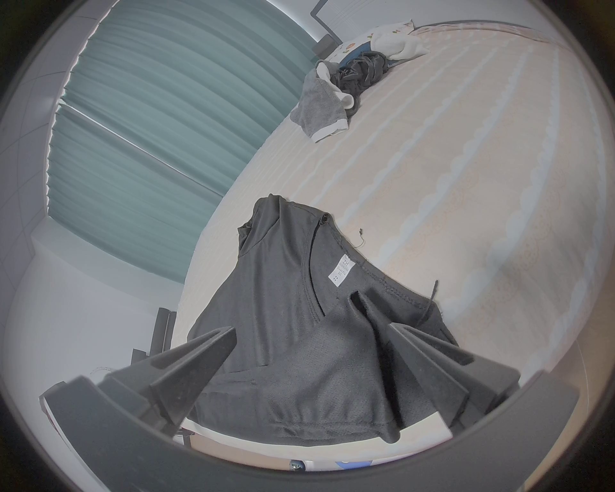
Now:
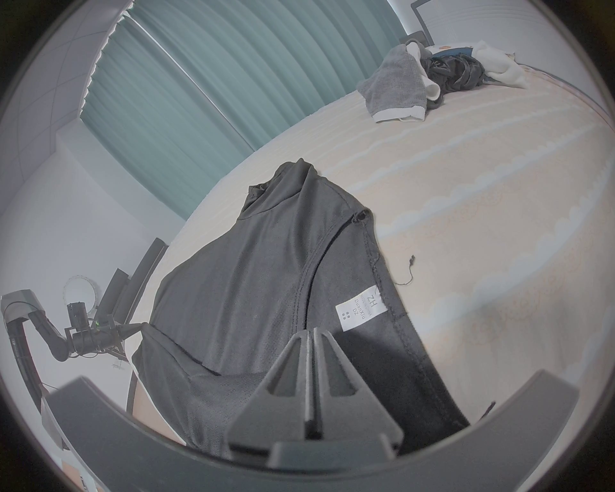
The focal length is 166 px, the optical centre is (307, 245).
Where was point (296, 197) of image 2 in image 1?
[277, 223]
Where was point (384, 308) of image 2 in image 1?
[353, 263]
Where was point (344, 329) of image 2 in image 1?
[337, 285]
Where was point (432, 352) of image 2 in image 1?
[388, 273]
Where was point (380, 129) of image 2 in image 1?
[319, 148]
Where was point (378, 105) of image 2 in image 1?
[311, 128]
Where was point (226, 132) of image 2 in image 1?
[190, 188]
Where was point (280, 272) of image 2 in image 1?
[287, 275]
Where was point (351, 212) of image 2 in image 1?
[317, 218]
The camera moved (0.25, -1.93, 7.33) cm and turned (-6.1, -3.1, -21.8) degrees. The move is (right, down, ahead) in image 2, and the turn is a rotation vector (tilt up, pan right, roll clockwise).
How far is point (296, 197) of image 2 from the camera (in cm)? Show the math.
In image 1: (277, 223)
Lens distortion: small
Corrected for the turn = (277, 223) rotated by (6.1, 3.1, 21.8) degrees = (299, 197)
Disparity in x = 299 - 296 = 3 px, too small to triangulate
Depth ≈ 23.7 cm
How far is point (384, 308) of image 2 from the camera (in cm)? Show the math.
In image 1: (353, 263)
Lens distortion: too large to triangulate
Depth ≈ 9.3 cm
